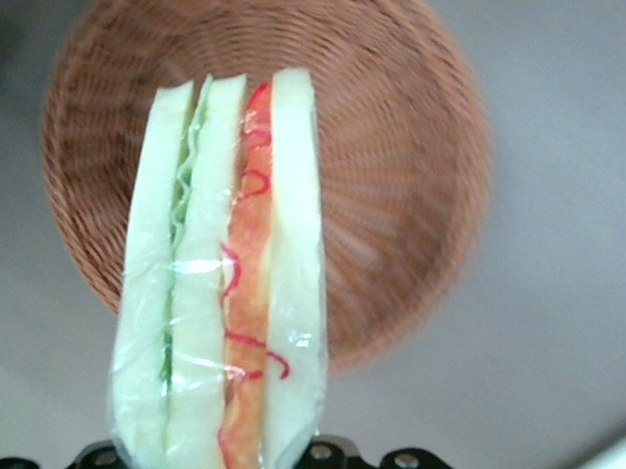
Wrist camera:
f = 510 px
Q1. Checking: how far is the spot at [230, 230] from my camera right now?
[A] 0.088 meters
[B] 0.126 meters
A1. [B]

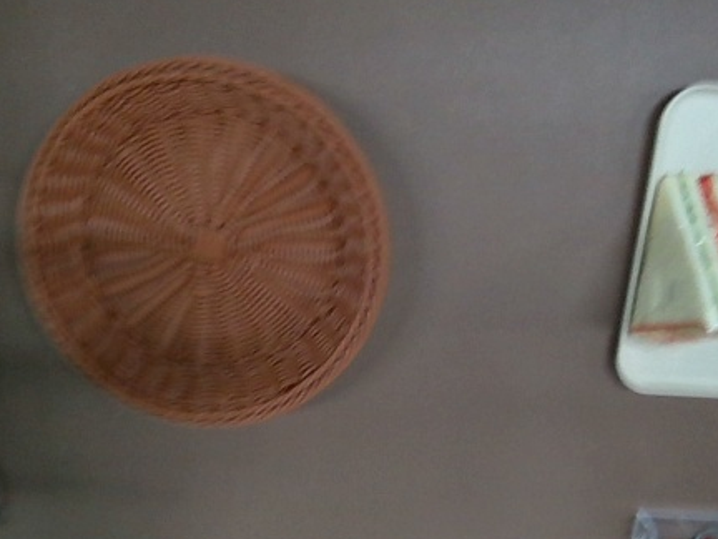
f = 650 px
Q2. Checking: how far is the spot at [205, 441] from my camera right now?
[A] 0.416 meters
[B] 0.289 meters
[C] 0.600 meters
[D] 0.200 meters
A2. [C]

